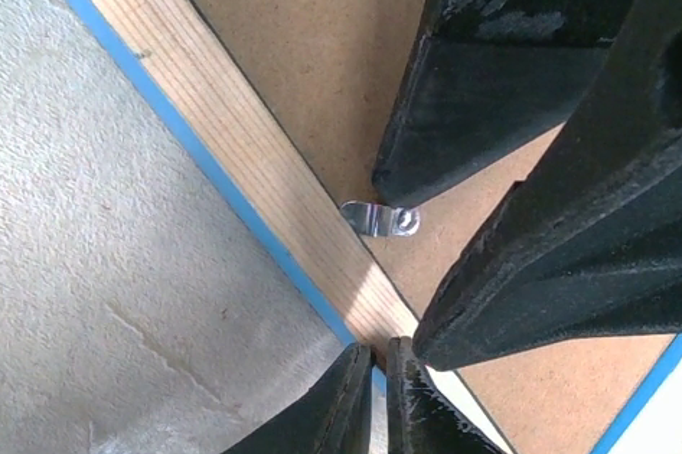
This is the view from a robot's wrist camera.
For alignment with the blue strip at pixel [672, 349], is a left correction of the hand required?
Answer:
no
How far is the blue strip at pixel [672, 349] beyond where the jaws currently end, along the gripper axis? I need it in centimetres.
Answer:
4.5 cm
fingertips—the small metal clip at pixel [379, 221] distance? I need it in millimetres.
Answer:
31 mm
